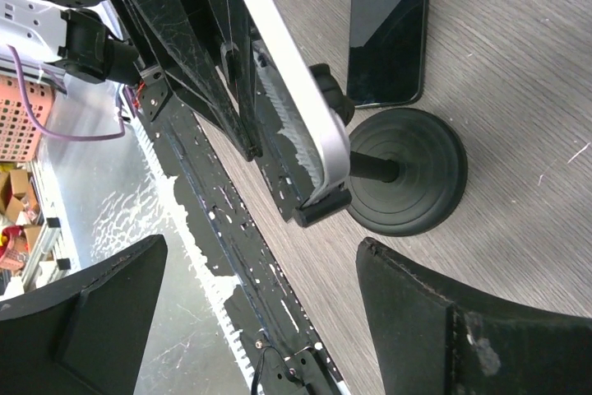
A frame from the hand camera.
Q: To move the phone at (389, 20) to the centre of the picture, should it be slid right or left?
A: left
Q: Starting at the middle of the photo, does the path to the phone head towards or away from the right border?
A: towards
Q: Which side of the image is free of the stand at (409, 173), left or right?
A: left
